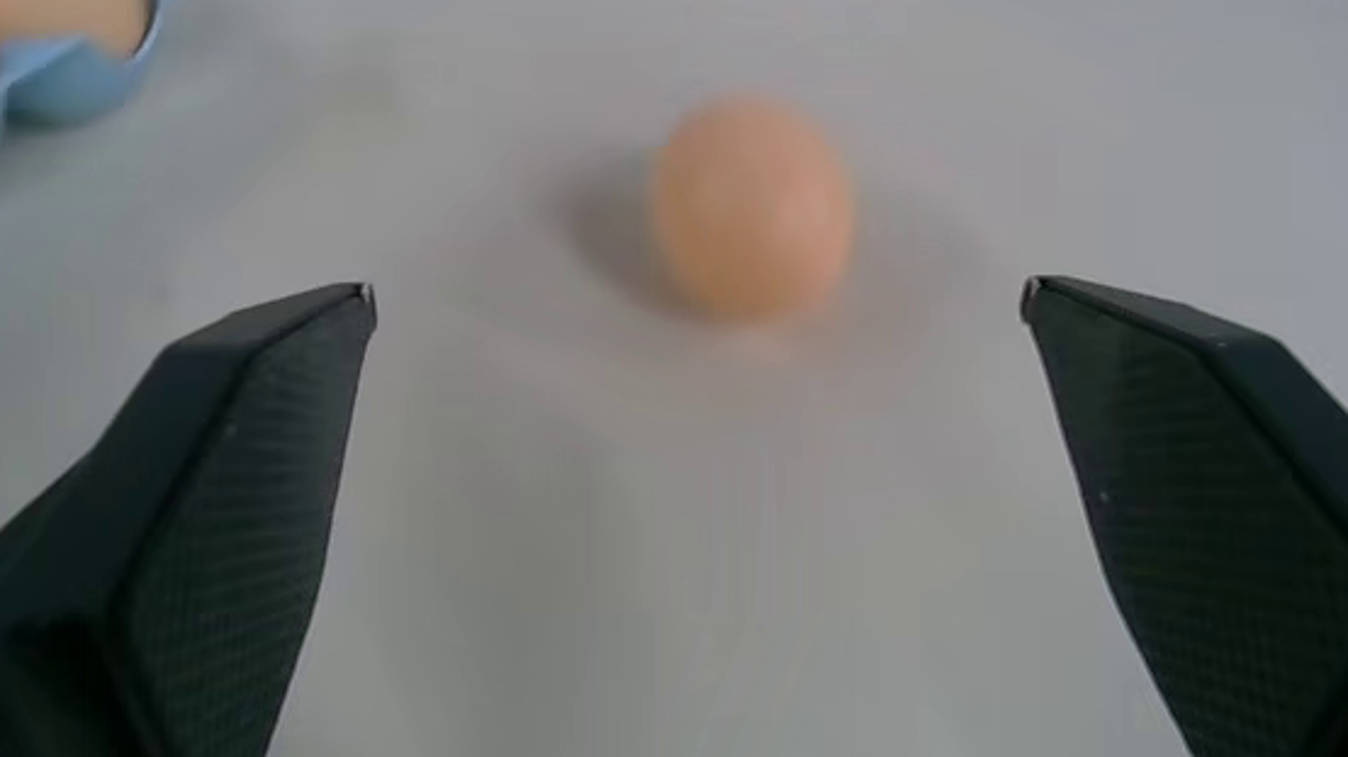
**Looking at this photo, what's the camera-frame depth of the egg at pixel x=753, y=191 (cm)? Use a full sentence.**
Looking through the camera, the egg at pixel x=753, y=191 is about 17.5 centimetres away.

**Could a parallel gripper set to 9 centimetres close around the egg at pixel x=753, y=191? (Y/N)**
Y

